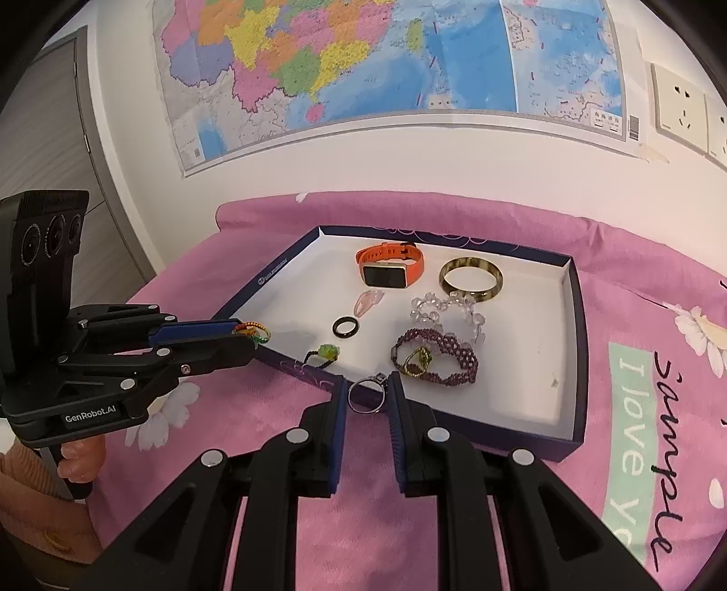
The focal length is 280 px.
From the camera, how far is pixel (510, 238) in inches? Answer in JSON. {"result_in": 11.6}
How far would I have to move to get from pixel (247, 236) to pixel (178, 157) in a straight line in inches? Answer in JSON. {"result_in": 16.7}
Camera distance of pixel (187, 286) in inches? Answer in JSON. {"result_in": 14.3}
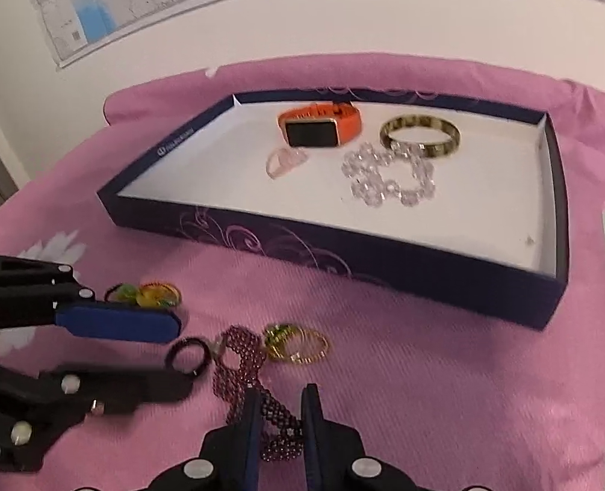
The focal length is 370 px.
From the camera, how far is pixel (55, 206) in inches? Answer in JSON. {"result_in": 13.5}
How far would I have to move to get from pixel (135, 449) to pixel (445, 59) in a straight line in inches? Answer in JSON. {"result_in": 15.6}
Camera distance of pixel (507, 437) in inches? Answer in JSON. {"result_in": 4.1}
